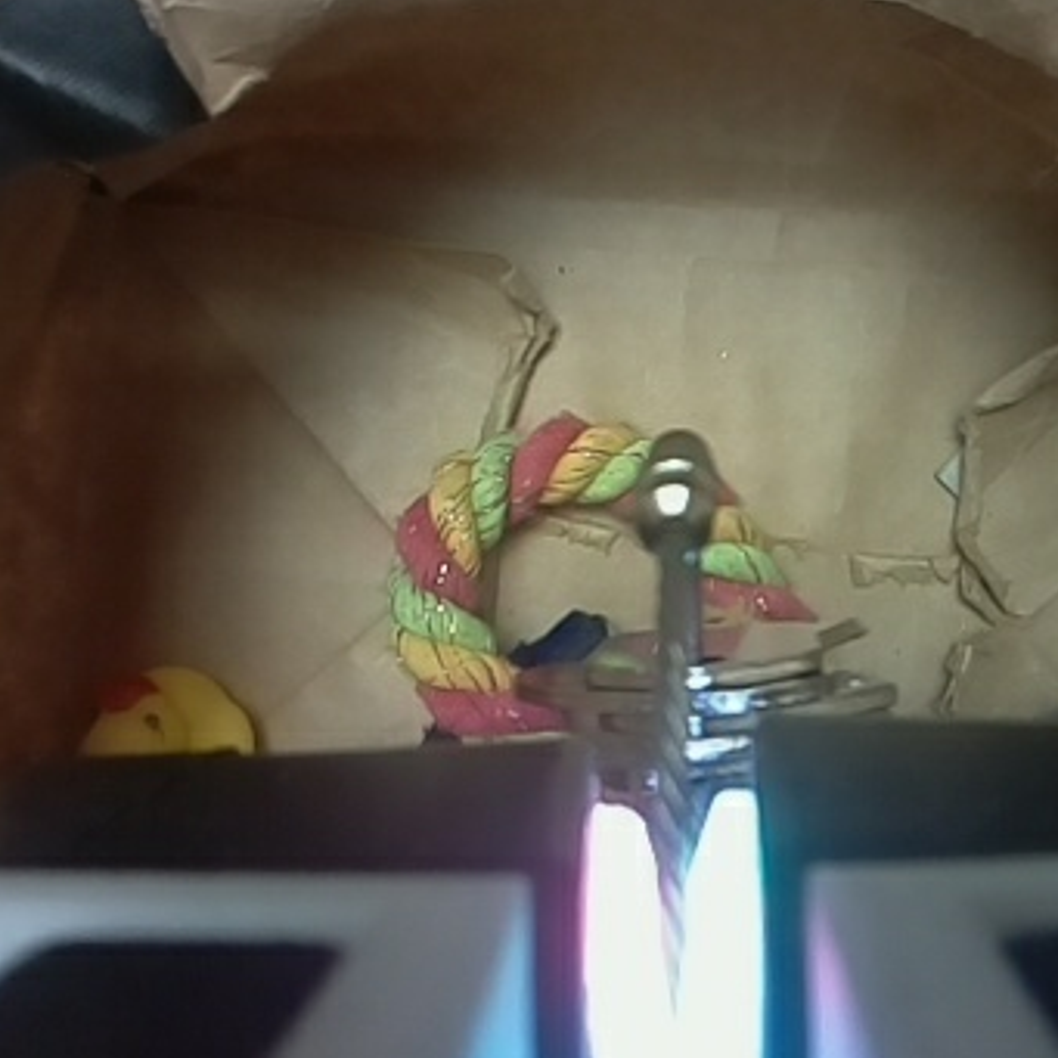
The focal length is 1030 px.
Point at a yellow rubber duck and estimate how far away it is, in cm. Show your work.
Position in the image: (172, 712)
Opposite edges: (99, 712), (239, 709)
Size in the image = sqrt((239 - 99)^2 + (712 - 709)^2) = 140 px
Physical size ≈ 2.6 cm
Depth = focal length * physical size / size in the image = 1030 * 2.6 / 140 = 19.1 cm
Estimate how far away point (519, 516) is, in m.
0.203
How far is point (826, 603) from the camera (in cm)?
22.1
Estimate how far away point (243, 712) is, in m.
0.205
